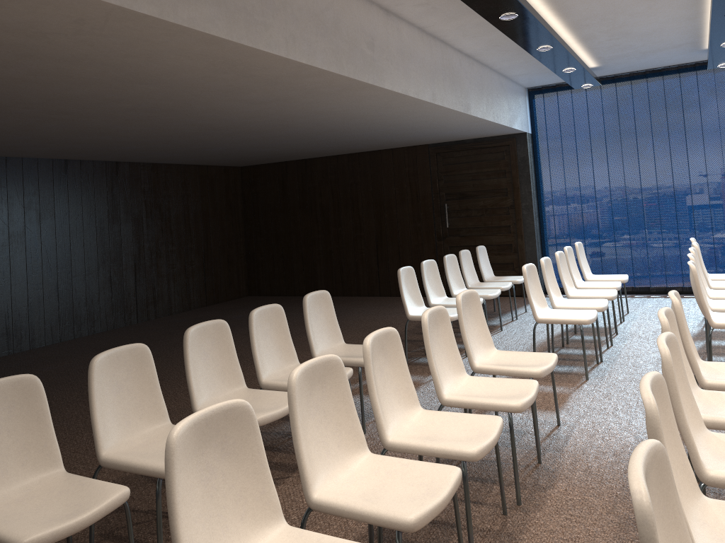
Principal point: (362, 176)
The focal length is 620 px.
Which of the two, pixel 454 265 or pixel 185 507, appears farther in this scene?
pixel 454 265

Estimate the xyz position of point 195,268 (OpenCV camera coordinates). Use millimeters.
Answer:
(-2851, 1577, 10564)

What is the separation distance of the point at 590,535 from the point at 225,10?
3.10m

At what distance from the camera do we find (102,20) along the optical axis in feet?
9.68

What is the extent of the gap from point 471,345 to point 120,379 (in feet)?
6.91

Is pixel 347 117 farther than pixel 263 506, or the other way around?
pixel 347 117

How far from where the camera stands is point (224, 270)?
1118 cm

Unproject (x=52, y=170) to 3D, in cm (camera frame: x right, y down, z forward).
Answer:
(-419, -8, 839)

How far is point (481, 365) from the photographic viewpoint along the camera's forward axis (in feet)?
12.4

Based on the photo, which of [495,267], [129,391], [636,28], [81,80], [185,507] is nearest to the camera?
[185,507]

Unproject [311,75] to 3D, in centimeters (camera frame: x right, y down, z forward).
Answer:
(-37, -72, 443)

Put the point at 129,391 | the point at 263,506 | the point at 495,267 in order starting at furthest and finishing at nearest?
the point at 495,267 → the point at 129,391 → the point at 263,506

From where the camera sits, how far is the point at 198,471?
1857 millimetres

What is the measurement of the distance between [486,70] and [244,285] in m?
6.39

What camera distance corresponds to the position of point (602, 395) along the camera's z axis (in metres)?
4.53

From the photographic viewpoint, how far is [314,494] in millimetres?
2205

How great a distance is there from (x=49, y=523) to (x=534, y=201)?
8.09 meters

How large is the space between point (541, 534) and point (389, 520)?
108cm

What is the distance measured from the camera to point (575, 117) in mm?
9154

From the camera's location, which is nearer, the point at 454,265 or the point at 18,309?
the point at 454,265

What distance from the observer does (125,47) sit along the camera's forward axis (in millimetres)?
3421

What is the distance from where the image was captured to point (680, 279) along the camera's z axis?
27.9ft

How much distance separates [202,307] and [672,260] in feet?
24.1
